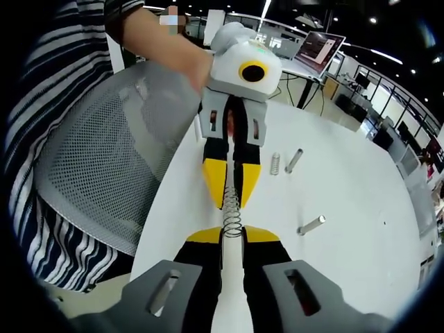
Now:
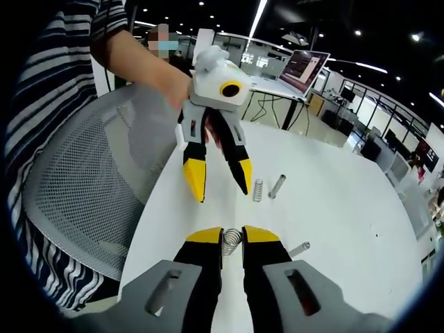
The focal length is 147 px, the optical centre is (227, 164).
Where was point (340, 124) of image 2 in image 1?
[354, 110]
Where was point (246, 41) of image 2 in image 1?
[258, 21]
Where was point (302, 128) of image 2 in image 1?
[316, 109]
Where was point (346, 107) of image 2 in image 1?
[360, 93]
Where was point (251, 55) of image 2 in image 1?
[264, 36]
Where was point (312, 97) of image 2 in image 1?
[326, 80]
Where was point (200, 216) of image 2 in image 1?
hidden
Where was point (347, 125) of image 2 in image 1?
[360, 112]
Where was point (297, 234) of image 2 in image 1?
[311, 210]
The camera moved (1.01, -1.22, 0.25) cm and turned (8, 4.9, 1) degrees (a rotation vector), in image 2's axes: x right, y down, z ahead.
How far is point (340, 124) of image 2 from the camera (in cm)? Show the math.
In image 1: (354, 110)
Lens distortion: too large to triangulate
Depth ≈ 376.5 cm
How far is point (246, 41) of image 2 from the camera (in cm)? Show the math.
In image 1: (258, 21)
Lens distortion: too large to triangulate
Depth ≈ 386.5 cm
